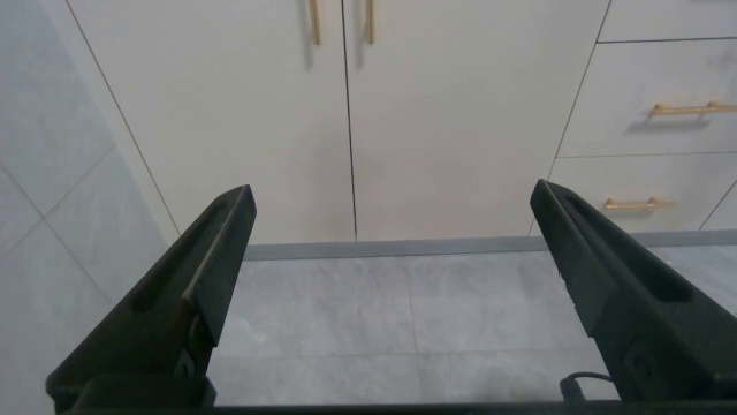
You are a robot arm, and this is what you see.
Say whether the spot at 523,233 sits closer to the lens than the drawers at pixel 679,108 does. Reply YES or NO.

NO

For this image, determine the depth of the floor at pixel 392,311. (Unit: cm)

Somewhere near 88.7 cm.

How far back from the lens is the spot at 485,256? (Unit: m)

Roughly 0.998 m.

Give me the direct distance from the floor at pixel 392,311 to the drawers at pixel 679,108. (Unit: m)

Approximately 0.715 m.

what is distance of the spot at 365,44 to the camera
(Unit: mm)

Close to 606 mm.

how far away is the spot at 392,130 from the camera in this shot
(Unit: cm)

Estimated at 71.2 cm.

